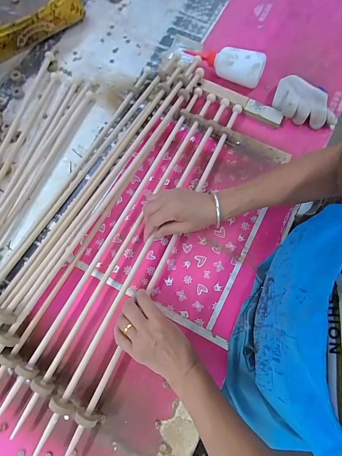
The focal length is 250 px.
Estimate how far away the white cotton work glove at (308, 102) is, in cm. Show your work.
Edge pixels: (276, 88), (336, 122)
True size ≈ 14.4 cm
Size in pixels = √((336 − 276)² + (122 − 88)²) = 69 px
Depth = focal length × true size ÷ size in pixels = 250 × 14.4 ÷ 69 = 52.2 cm
